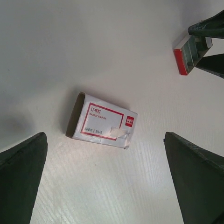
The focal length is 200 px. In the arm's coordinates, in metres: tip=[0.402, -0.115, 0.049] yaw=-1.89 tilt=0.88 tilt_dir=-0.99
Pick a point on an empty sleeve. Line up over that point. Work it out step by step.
Empty sleeve: at (101, 122)
Where the gripper would land: (86, 127)
Error right in the picture ~ 0.016 m
Error up in the picture ~ 0.002 m
Picture right, in the arm's axes = (cos(yaw), sin(yaw)) = (cos(-1.89), sin(-1.89)) = (-0.314, -0.949)
Picture up, in the arm's axes = (-sin(yaw), cos(yaw)) = (0.949, -0.314)
Move = error right * picture right + error up * picture up = 0.016 * (-0.314, -0.949) + 0.002 * (0.949, -0.314) = (-0.003, -0.016) m
Goal = tip + move = (0.402, -0.115) + (-0.003, -0.016) = (0.399, -0.131) m
Length of the move = sqrt((-0.003)**2 + (-0.016)**2) = 0.016 m
Lined up before moving (within 0.02 m)? 0.016 < 0.02, so yes
